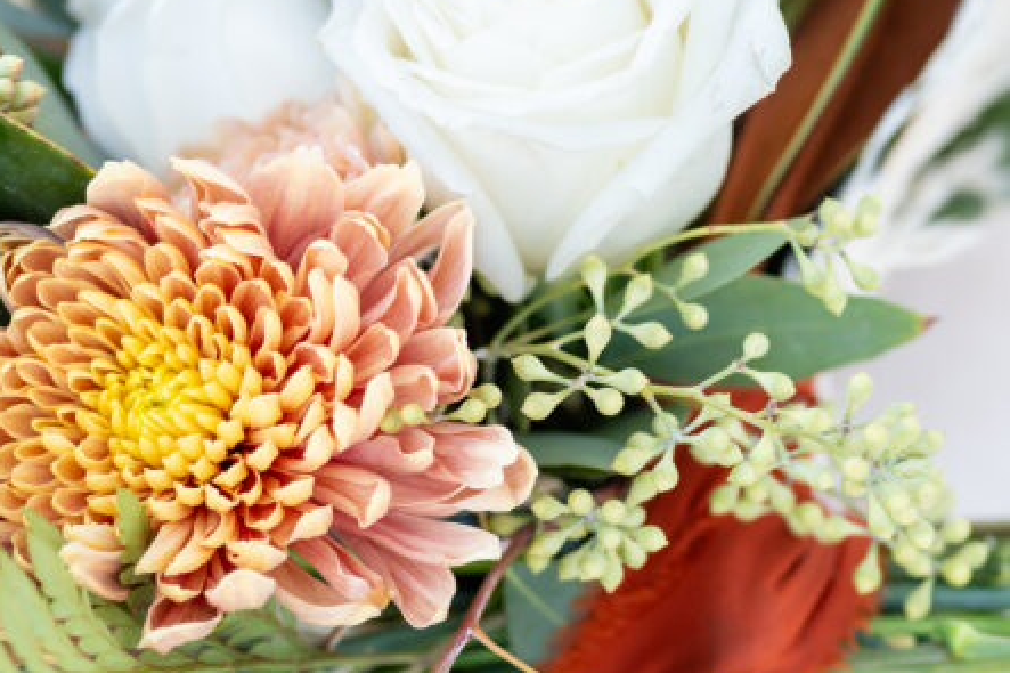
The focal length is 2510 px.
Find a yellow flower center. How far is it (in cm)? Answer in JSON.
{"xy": [160, 398], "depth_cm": 33.2}
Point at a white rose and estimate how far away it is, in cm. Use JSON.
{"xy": [561, 49], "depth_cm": 36.2}
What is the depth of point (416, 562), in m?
0.34
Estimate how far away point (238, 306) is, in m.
0.33
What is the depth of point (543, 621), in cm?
40.4
